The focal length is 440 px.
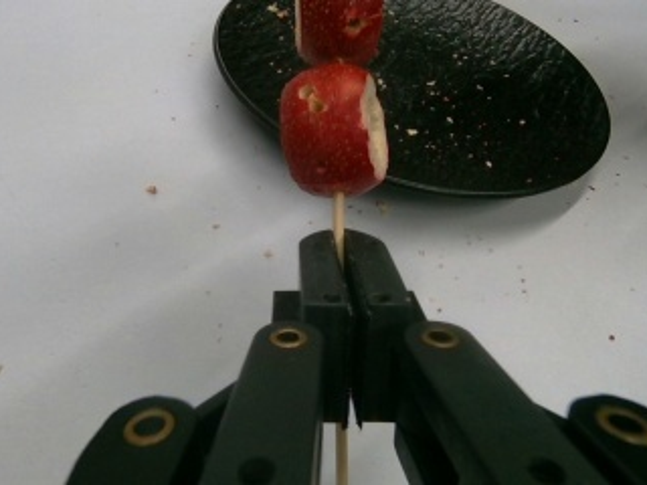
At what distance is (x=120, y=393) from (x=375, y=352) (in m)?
0.090

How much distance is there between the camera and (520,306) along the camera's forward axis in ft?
0.576

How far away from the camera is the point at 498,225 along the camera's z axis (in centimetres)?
20.1

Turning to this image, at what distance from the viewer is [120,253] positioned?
157 millimetres

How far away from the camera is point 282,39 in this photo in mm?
241

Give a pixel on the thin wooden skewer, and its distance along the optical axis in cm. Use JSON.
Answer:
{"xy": [340, 213], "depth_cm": 10.0}

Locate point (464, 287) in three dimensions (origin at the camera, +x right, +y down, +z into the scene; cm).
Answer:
(5.5, 1.8, 17.6)

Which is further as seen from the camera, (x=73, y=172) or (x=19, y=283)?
(x=73, y=172)

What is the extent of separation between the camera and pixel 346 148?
3.52 inches

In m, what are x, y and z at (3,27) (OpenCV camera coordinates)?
(-0.176, -0.118, 0.227)

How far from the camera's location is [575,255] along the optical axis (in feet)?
0.649

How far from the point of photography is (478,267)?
0.183 m

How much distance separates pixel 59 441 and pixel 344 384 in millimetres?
90

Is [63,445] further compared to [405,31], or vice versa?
[405,31]

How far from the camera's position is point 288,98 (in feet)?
0.301

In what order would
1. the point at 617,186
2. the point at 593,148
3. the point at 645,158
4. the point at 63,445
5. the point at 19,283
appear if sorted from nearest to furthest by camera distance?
the point at 63,445, the point at 19,283, the point at 593,148, the point at 617,186, the point at 645,158

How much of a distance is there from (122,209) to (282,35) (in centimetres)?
13.9

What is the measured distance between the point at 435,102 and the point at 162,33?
16.1 cm
